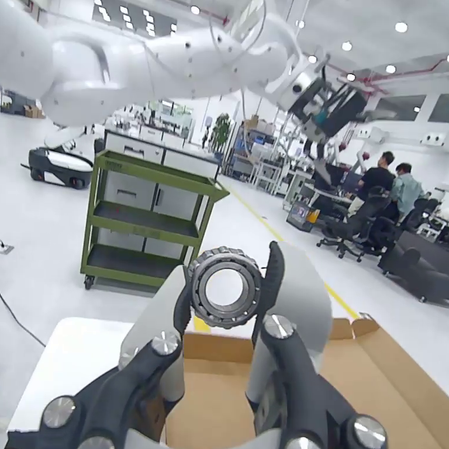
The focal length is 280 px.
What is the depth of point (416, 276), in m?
2.982
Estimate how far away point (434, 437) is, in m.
0.401
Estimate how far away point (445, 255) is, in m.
2.772
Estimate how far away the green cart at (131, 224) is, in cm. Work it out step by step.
Actual size ≈ 61.4 cm
Endpoints: (87, 217), (203, 237)
Size in pixels = √((203 - 87)² + (237 - 217)²) = 118 px
Distance = focal length · actual size / size in pixels = 280 · 61.4 / 118 = 145.7 cm
